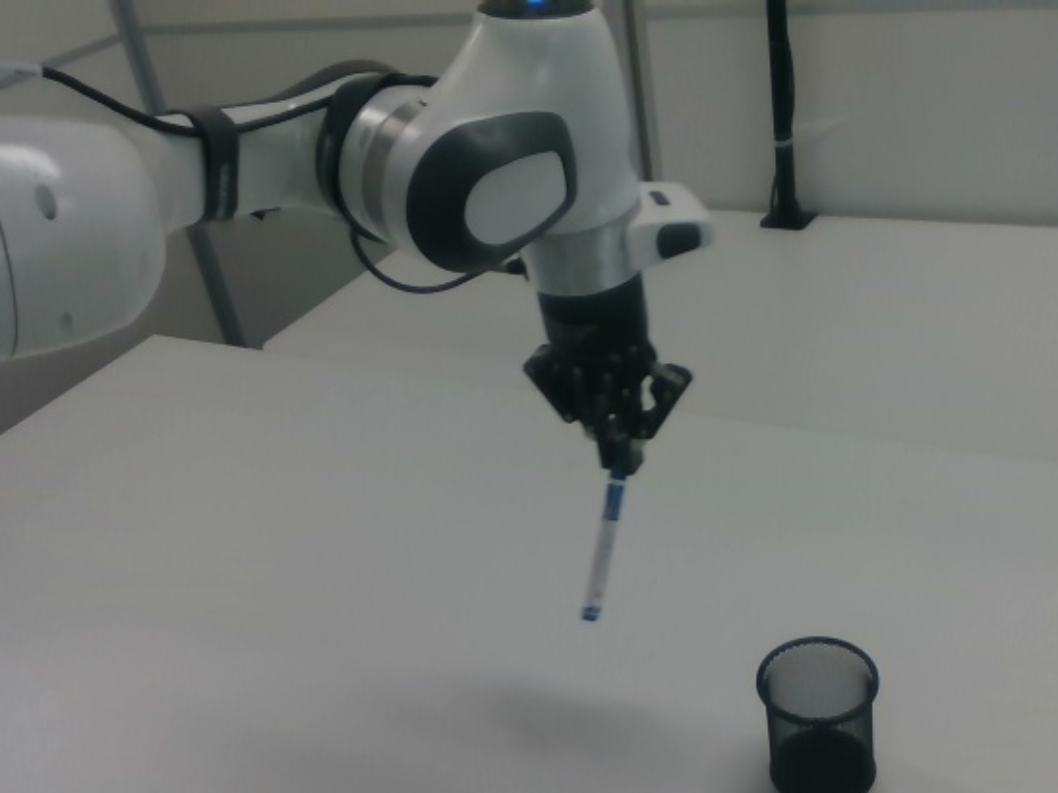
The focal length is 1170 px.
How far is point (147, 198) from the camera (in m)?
0.55
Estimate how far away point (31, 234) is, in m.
0.50
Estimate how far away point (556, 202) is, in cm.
69.2
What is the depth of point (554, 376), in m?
0.89
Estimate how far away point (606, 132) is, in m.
0.71
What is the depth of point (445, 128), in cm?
65.0
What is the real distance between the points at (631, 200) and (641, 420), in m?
0.18
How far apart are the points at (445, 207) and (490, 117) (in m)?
0.06
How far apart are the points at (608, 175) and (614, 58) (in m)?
0.07
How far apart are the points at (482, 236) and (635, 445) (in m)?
0.26
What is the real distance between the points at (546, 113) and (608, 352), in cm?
18.4
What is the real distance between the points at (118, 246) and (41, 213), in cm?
3.6
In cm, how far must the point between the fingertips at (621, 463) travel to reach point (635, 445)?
3.5
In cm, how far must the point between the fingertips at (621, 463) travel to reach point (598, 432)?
3.8
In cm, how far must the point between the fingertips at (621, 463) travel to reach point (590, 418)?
5.4
